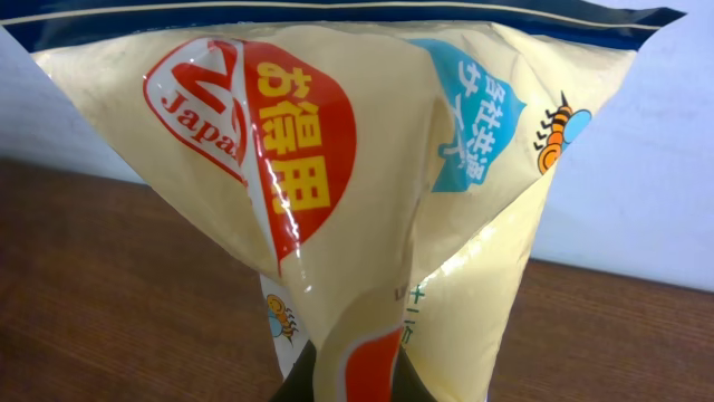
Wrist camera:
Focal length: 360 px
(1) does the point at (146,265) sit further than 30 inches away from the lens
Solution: Nope
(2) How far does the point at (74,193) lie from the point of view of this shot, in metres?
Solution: I'd say 0.361 metres.
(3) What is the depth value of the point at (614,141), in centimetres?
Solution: The depth is 16.9 centimetres.
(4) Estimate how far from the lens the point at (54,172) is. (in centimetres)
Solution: 39.0 centimetres.
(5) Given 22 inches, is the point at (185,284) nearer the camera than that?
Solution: Yep
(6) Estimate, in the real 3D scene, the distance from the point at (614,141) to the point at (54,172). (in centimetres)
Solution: Best guess: 50.0 centimetres.
